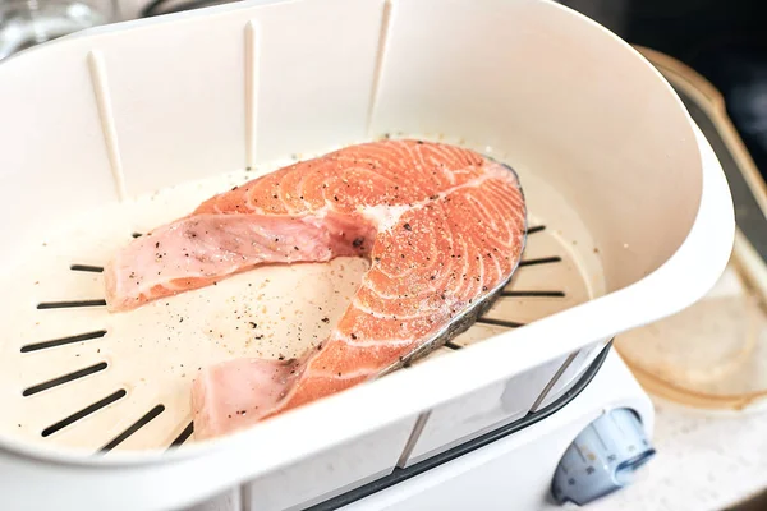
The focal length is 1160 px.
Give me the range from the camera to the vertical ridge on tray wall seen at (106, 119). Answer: 0.440 metres.
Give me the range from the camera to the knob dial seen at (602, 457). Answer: 0.424 metres.
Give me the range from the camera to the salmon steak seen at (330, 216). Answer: 0.455 metres.
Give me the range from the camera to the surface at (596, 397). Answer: 0.425 metres.
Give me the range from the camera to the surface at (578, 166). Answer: 0.488 metres.
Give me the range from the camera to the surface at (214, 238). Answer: 0.452 metres.
